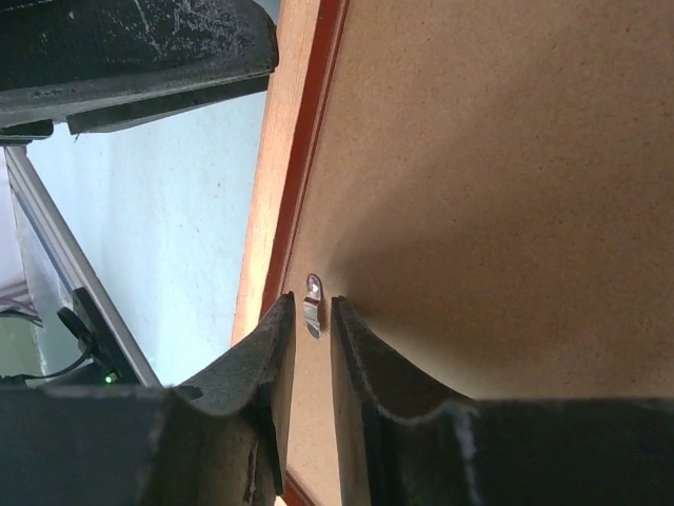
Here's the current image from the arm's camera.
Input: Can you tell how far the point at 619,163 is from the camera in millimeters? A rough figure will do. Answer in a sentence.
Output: It's about 88 mm away.
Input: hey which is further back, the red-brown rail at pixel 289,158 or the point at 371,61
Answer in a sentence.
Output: I'd go with the red-brown rail at pixel 289,158.
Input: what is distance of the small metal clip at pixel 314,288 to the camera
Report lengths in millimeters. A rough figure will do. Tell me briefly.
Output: Maybe 157 mm.
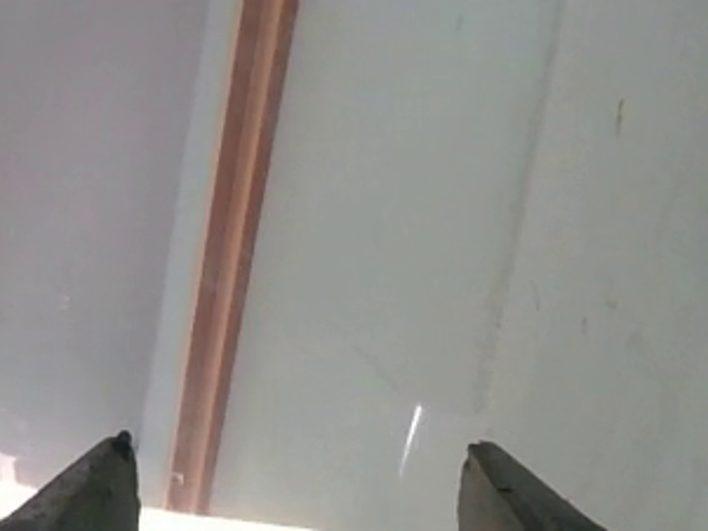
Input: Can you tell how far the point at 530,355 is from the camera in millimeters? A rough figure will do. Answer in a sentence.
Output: It's about 205 mm away.
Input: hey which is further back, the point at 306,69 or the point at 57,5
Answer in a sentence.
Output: I'd go with the point at 57,5.
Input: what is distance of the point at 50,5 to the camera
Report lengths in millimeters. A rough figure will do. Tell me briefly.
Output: Maybe 614 mm.
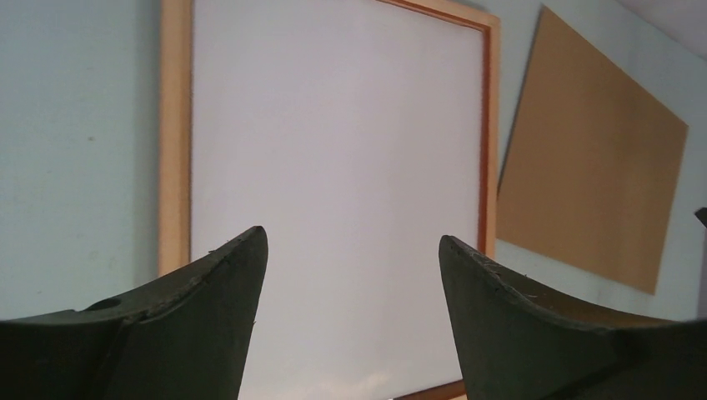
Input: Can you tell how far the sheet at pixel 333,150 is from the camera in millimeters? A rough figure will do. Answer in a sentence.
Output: It's about 332 mm away.
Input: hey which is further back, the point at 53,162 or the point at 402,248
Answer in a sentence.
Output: I'd go with the point at 402,248.
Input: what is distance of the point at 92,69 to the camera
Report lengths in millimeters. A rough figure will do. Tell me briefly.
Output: Maybe 250 mm.
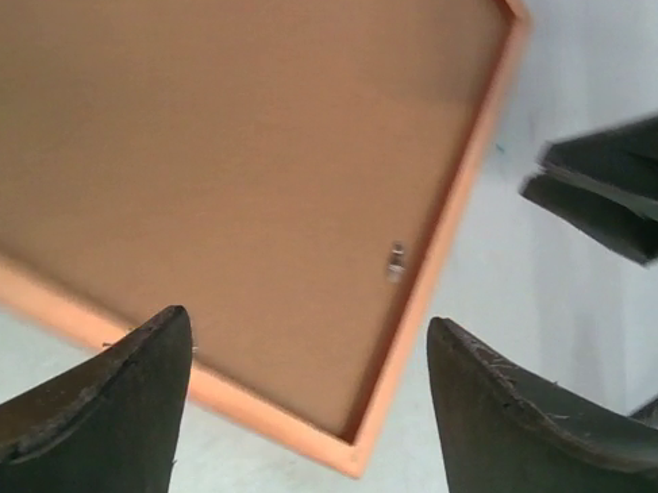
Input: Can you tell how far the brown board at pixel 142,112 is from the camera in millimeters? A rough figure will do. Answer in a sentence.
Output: It's about 249 mm away.
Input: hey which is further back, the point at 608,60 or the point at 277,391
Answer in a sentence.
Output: I'd go with the point at 608,60.
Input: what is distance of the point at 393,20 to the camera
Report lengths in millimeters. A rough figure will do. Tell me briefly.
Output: Maybe 351 mm.
